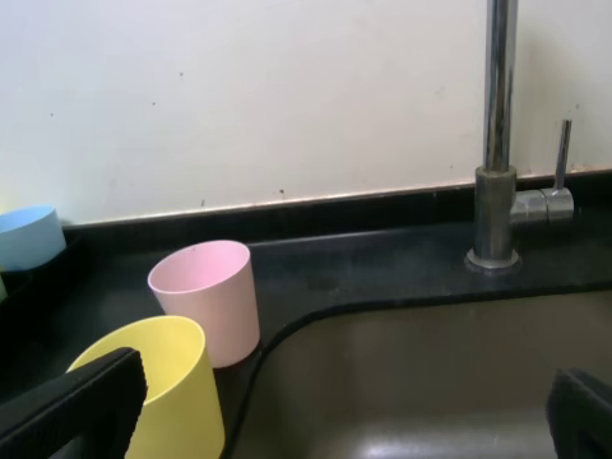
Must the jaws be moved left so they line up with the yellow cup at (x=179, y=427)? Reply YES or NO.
YES
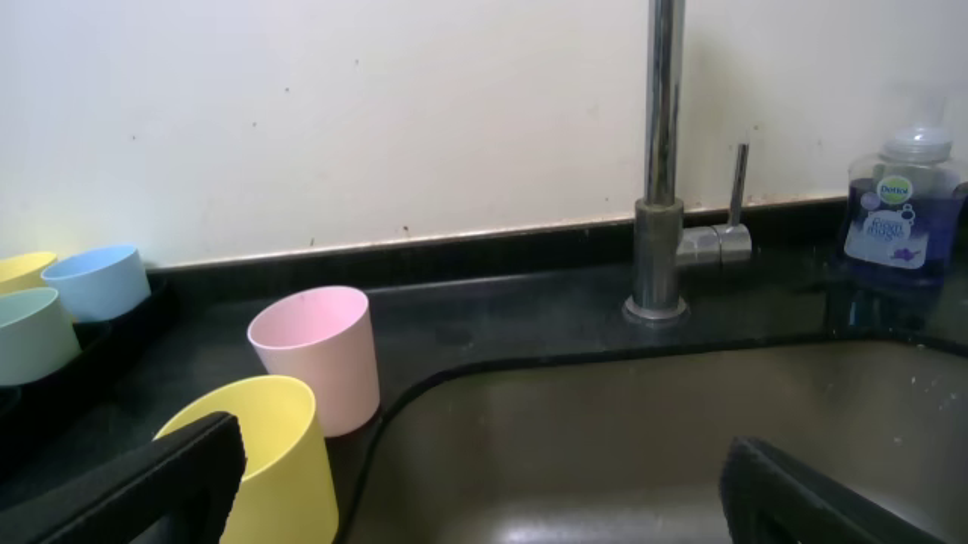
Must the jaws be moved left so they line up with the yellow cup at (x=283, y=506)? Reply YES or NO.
YES
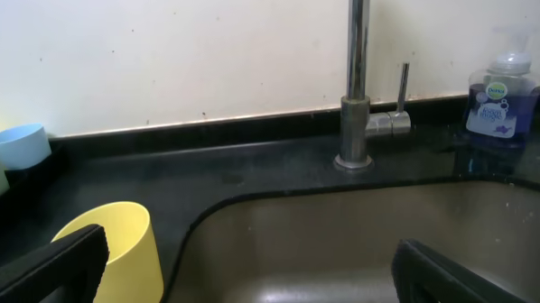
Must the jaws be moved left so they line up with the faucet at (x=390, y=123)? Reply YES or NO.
NO
